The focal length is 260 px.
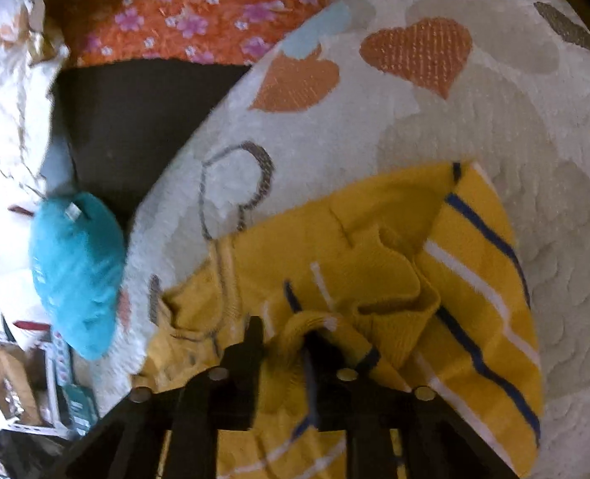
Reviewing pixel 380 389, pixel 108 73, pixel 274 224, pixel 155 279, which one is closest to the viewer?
pixel 380 389

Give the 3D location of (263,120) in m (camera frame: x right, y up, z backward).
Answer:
(-0.027, 0.109, -0.217)

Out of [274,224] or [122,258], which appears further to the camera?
[122,258]

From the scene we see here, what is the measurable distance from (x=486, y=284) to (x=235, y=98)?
28.8 cm

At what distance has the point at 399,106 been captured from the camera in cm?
13.8

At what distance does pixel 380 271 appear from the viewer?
0.102 m

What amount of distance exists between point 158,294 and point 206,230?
137mm

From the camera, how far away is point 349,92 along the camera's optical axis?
0.533 ft

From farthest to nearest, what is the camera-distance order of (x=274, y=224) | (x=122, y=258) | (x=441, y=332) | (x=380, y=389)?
(x=122, y=258) → (x=274, y=224) → (x=441, y=332) → (x=380, y=389)

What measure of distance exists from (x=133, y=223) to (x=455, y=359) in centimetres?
50.5

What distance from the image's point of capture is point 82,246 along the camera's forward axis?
0.336 m

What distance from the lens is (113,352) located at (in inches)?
17.11

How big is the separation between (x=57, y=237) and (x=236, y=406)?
47.1 centimetres

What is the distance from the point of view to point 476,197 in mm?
96

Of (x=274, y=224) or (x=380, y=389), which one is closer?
(x=380, y=389)

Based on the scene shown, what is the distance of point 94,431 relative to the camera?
39 millimetres

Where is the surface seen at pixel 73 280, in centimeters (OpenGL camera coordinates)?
(-40.5, -6.8, -33.8)

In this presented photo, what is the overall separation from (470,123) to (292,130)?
130 millimetres

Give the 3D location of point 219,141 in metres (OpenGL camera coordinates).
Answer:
(-0.080, 0.107, -0.258)

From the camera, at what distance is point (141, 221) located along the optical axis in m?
0.383

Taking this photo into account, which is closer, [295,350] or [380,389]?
[380,389]

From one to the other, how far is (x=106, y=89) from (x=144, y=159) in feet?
0.460

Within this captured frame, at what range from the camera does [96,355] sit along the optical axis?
1.396 feet
